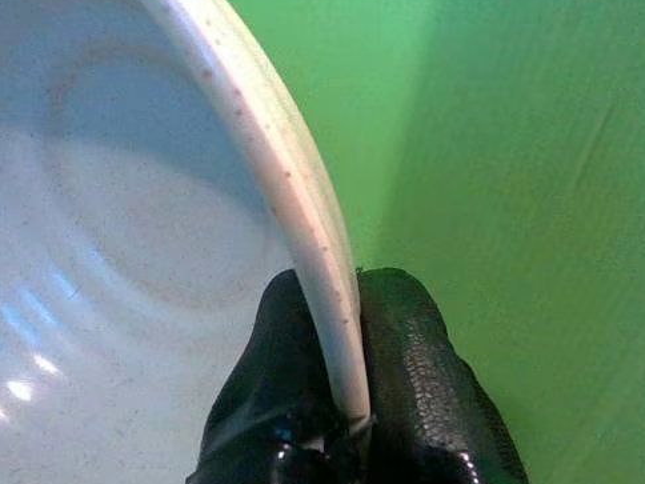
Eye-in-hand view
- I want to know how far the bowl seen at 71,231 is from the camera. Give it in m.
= 0.148
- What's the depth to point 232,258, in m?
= 0.123
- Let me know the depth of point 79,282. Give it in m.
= 0.154
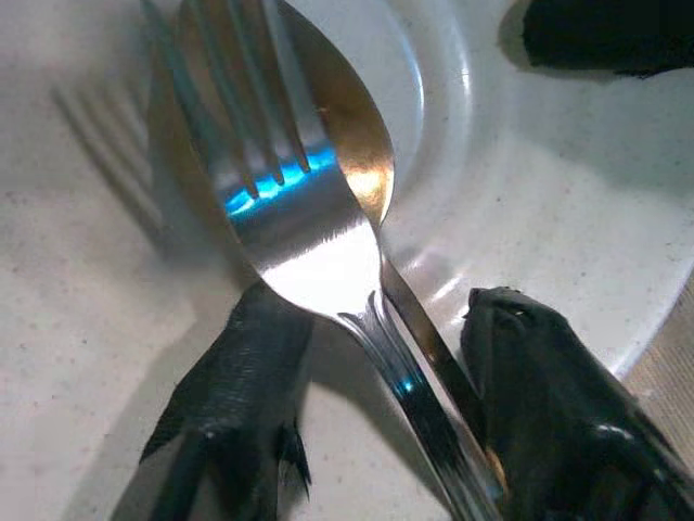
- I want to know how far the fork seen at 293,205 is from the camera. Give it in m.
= 0.087
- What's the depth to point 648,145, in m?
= 0.112
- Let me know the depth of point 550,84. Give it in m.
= 0.115
